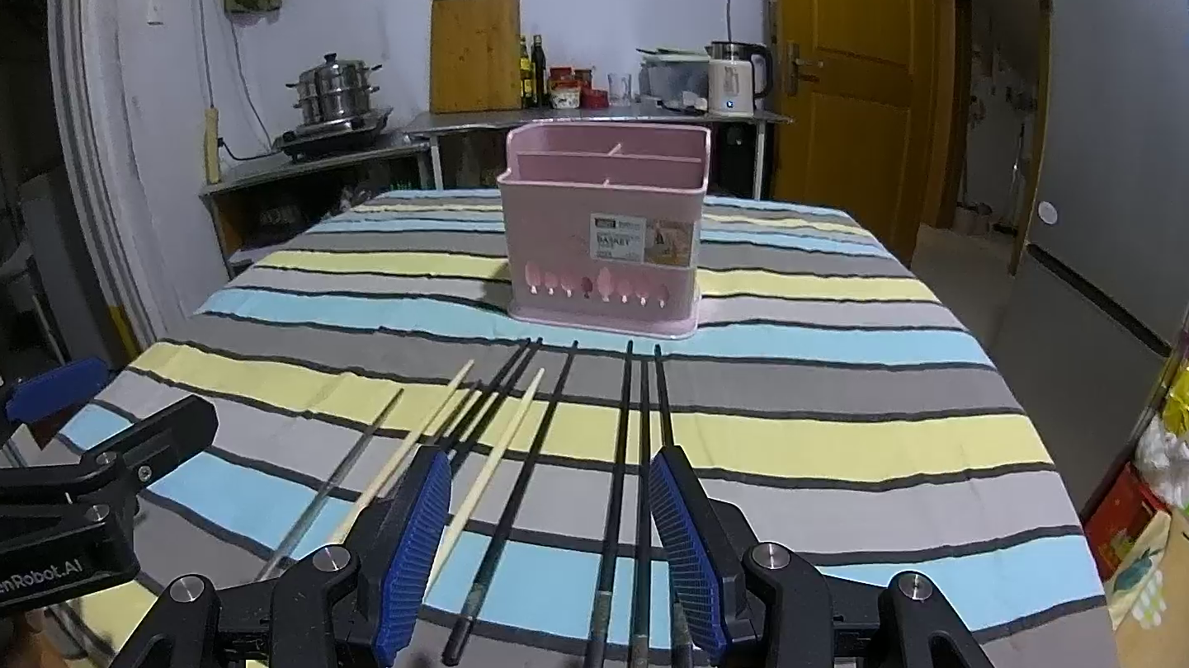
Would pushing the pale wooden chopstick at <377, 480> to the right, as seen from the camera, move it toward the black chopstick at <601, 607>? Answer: yes
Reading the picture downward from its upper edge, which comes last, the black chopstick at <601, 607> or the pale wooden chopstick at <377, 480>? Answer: the black chopstick
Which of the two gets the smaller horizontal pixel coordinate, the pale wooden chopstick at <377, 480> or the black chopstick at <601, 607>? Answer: the pale wooden chopstick
